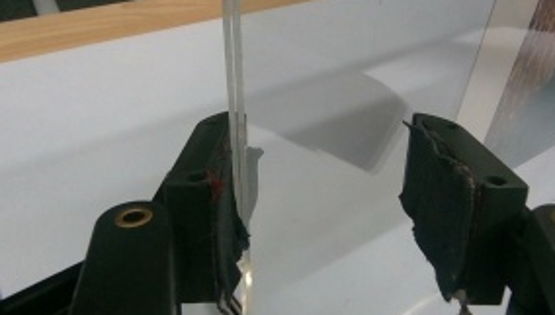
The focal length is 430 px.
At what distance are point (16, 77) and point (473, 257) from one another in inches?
11.05

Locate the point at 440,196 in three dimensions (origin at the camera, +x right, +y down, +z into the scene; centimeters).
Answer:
(3.3, 0.8, 8.5)

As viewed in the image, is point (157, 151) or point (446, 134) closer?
point (446, 134)

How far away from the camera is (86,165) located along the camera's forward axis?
222 mm

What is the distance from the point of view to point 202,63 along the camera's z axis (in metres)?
0.29

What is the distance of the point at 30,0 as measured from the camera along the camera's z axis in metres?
1.51

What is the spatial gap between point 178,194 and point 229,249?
0.02 meters

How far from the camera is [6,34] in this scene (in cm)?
32.7

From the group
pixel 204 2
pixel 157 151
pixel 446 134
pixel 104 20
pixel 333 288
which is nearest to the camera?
pixel 446 134

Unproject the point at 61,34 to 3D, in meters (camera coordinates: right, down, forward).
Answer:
(-0.172, -0.098, 0.335)

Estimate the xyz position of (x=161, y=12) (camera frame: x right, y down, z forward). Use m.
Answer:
(-0.104, -0.129, 0.374)

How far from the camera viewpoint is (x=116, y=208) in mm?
73

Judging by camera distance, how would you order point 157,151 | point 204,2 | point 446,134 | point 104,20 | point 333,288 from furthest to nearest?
point 204,2 > point 104,20 > point 157,151 > point 333,288 > point 446,134

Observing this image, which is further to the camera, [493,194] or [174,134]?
[174,134]

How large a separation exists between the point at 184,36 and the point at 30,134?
0.13 metres

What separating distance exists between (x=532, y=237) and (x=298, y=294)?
0.423 ft

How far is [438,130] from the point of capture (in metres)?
0.09

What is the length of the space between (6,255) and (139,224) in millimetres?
151

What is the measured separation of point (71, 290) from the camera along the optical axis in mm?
68

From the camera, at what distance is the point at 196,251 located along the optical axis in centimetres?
7.8

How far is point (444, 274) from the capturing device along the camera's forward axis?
0.275 feet

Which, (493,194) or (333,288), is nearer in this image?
(493,194)

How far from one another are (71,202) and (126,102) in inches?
2.99
